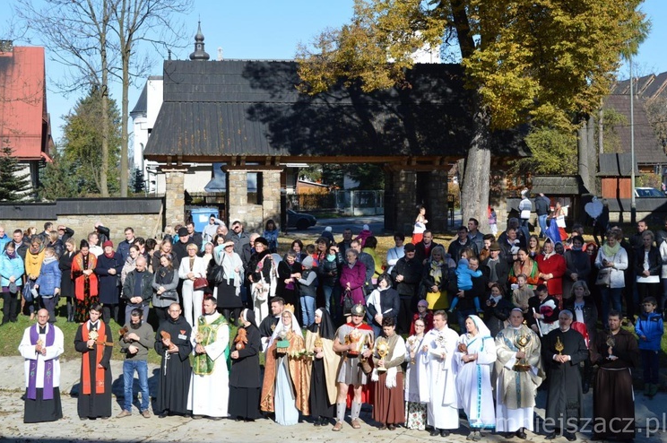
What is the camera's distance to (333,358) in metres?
12.1

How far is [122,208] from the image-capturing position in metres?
27.3

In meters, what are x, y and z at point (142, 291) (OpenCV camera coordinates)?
(-3.24, 1.19, 14.81)

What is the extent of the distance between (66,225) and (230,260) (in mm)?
13263

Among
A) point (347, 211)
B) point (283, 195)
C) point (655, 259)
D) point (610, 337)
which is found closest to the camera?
point (610, 337)

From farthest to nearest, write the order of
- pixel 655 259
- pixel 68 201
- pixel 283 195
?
1. pixel 283 195
2. pixel 68 201
3. pixel 655 259

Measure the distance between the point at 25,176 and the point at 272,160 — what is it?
13200 mm

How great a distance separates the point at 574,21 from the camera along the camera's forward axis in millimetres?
21547

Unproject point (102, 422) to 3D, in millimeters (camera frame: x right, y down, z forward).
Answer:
(-3216, 2804, 12203)

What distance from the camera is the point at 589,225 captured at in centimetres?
2716

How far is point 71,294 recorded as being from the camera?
16375mm

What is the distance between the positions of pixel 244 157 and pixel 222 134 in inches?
39.9

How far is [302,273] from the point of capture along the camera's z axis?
600 inches

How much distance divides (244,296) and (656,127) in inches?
2159

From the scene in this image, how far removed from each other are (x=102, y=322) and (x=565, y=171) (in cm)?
3447

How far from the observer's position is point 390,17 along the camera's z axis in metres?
23.5

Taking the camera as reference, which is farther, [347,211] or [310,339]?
[347,211]

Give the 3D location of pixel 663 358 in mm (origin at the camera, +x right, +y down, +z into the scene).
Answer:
(5431, 2248, 14398)

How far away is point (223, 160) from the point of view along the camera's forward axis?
27891 millimetres

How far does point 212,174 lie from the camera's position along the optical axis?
43.8 metres

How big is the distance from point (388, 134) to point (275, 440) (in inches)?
744

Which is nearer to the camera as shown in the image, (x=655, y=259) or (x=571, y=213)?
(x=655, y=259)

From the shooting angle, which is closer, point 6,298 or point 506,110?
point 6,298
